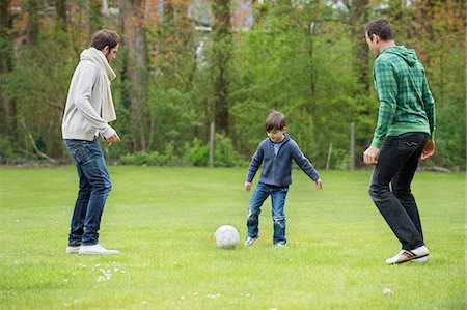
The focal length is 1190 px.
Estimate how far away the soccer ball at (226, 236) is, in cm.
1138.1
